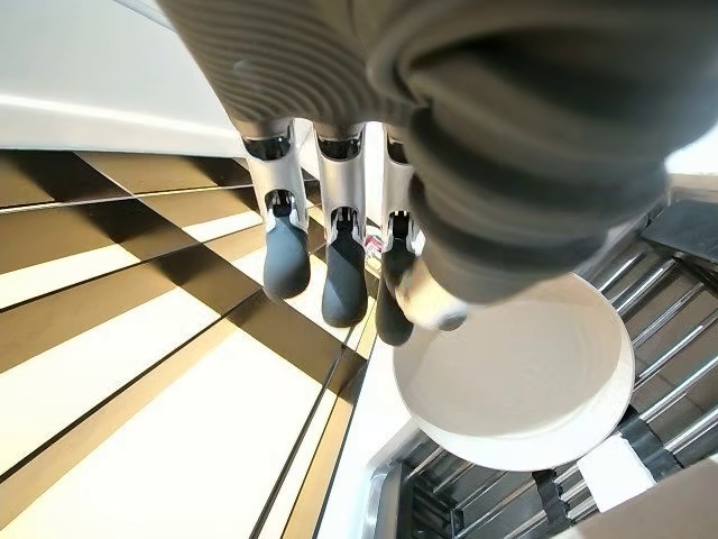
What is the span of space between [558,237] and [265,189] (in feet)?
0.319

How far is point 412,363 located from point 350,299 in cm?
26.9

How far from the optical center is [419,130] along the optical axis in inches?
2.43

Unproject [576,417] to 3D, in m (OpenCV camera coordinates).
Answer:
(0.194, 0.117, 0.333)

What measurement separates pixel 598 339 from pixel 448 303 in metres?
0.304

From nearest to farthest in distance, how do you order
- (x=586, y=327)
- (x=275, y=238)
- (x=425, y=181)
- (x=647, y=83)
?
(x=647, y=83)
(x=425, y=181)
(x=275, y=238)
(x=586, y=327)

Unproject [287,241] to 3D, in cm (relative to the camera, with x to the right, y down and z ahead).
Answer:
(-2.7, -1.7, 12.1)

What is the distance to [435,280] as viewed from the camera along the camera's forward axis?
93 mm

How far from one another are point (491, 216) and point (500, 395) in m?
0.343

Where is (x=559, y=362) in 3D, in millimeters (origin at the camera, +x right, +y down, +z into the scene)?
(186, 69, 345)

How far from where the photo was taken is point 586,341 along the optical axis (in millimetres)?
336

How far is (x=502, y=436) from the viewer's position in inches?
13.86

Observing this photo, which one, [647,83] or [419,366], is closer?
[647,83]

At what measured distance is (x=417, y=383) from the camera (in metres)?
0.380

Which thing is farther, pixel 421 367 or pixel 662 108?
pixel 421 367

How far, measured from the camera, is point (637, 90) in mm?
45

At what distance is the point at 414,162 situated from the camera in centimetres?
6.6

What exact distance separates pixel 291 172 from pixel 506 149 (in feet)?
0.291

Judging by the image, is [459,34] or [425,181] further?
[425,181]

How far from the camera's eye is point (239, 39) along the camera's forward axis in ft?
0.217

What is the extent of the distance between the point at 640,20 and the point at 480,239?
0.114 feet

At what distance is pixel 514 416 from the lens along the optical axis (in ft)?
1.158

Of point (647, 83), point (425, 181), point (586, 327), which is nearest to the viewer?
point (647, 83)
